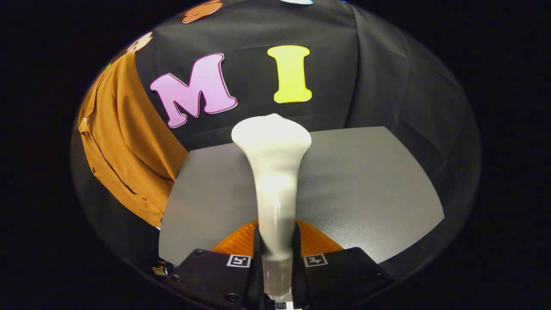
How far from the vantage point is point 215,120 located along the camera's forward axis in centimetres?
58.1

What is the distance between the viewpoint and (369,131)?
0.289 meters

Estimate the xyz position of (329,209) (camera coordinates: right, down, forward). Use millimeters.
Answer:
(71, 78, 179)

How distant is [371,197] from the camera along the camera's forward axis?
17.7 centimetres

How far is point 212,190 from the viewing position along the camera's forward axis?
8.80 inches

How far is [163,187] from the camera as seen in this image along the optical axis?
216 millimetres

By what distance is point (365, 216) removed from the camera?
0.521ft

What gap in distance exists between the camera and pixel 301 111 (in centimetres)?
61.6

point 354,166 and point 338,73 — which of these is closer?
point 354,166

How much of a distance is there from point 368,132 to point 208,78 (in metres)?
0.593

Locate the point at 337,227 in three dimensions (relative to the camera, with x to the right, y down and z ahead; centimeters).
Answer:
(7.8, 10.3, 15.6)

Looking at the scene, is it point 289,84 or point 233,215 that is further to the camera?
point 289,84

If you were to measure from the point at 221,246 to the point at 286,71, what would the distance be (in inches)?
24.17

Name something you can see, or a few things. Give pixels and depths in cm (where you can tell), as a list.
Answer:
- grey table [365, 181]: 20.0 cm
- white steamer [273, 172]

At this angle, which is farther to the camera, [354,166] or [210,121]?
[210,121]

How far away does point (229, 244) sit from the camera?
85mm

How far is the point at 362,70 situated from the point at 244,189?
0.735 meters

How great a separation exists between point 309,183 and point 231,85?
1.706ft
